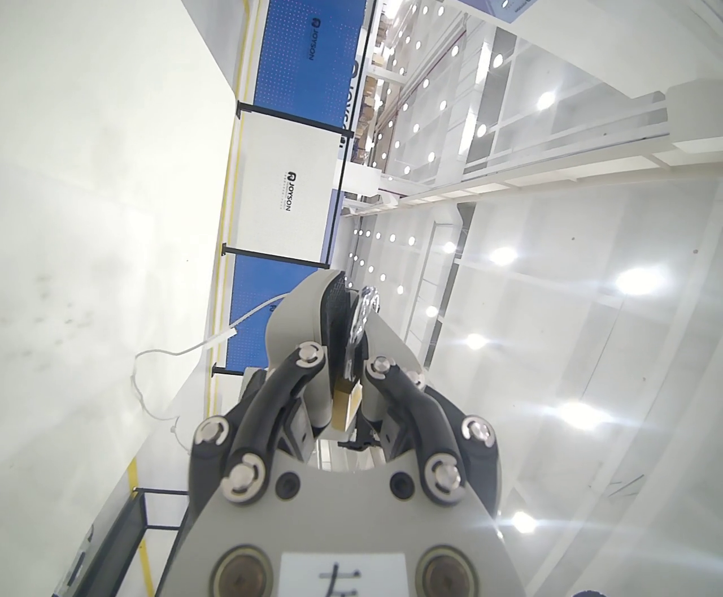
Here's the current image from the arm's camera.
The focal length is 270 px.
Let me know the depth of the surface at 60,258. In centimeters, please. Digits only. 19.3
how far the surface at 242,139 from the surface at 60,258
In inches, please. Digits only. 125.4
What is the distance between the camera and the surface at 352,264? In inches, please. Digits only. 460.2
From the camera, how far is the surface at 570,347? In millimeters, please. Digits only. 5273
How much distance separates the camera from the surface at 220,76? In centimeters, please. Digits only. 41.4
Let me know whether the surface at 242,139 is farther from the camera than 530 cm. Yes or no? no
